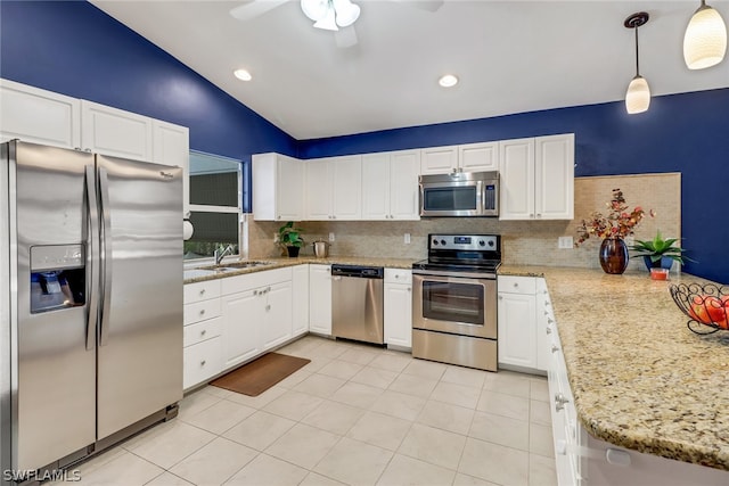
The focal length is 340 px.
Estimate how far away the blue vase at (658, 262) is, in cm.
260.4
